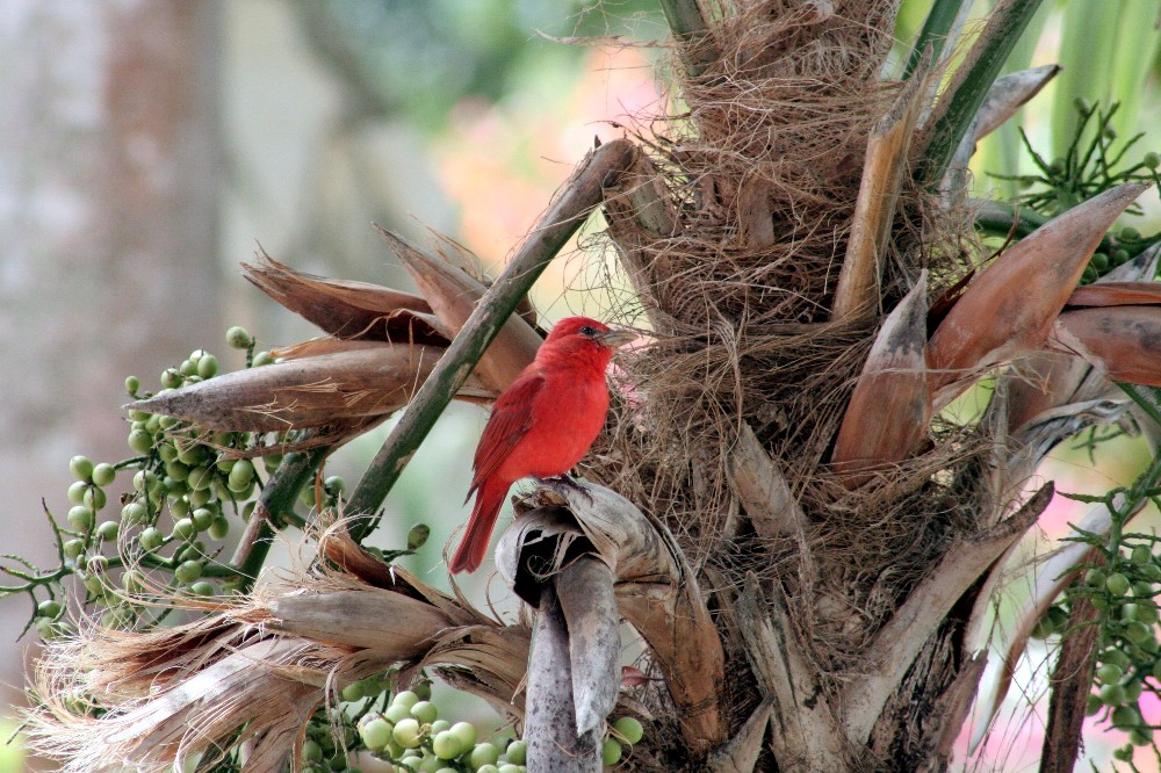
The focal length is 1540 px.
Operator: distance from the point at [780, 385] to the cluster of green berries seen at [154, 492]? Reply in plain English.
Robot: The actual distance between the point at [780, 385] and the cluster of green berries seen at [154, 492] is close to 40.2 cm.
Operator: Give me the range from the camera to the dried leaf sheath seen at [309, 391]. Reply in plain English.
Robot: The camera sees the dried leaf sheath seen at [309, 391] at a depth of 94.6 cm.
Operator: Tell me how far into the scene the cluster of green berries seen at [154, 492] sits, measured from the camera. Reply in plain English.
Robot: In camera coordinates, the cluster of green berries seen at [154, 492] has a depth of 94.0 cm.
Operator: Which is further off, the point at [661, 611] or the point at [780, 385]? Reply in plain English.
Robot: Comparing the point at [661, 611] with the point at [780, 385], the object at greater depth is the point at [780, 385].
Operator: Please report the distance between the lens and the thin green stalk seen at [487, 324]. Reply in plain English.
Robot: The image puts the thin green stalk seen at [487, 324] at a depth of 90.1 cm.
